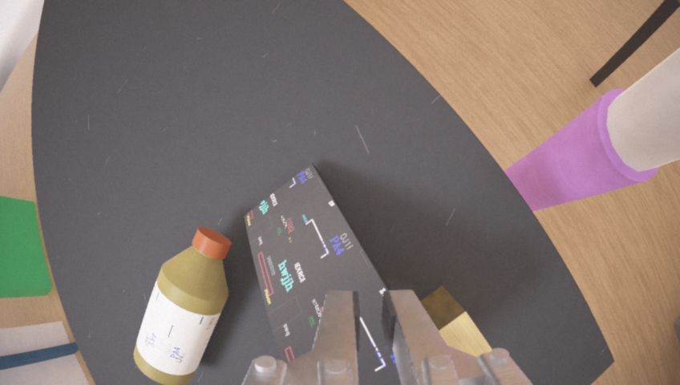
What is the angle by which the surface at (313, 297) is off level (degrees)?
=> 34°.
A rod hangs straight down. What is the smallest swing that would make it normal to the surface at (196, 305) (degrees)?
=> 46°.
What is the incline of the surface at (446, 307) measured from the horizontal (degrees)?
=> 90°.
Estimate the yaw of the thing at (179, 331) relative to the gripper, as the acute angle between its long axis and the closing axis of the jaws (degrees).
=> 63°.
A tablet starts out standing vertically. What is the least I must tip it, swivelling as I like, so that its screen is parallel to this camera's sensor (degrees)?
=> 76°.
